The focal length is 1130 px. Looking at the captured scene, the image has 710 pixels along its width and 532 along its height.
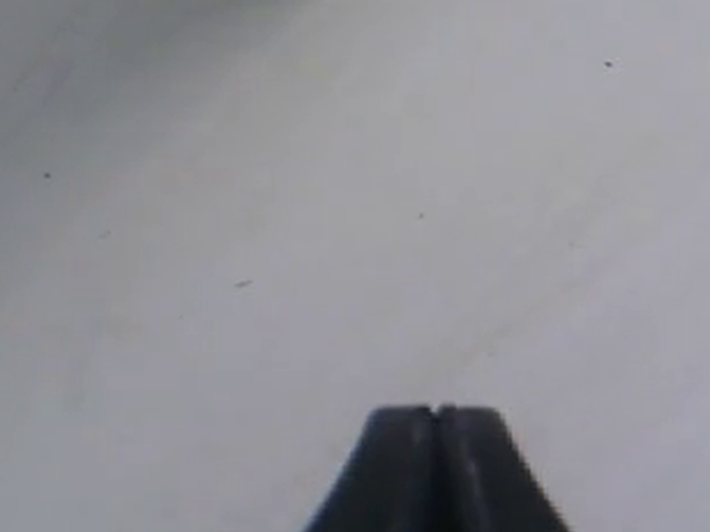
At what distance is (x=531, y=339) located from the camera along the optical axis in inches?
11.60

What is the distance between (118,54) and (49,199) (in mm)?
39

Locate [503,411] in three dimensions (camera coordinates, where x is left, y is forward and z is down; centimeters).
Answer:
(-3.9, 29.9, 3.8)

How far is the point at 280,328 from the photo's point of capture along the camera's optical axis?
11.42 inches

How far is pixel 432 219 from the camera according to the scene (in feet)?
0.937

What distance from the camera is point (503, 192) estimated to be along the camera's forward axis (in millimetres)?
285

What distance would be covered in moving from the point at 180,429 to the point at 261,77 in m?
0.092

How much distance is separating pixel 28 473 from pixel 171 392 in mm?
40

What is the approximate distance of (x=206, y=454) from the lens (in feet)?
0.974

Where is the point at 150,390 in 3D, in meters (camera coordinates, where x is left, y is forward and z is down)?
(0.051, 0.292, 0.031)

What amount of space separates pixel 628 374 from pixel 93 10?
163 mm

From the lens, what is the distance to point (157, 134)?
276mm

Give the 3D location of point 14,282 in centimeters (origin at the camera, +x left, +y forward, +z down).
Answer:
(8.2, 28.3, 0.4)

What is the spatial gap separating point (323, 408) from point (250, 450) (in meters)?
0.021

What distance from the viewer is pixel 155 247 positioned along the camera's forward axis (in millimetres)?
283

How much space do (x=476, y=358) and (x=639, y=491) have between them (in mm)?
60

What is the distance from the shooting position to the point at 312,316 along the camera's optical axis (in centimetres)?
29.0

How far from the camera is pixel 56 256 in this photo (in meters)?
0.282
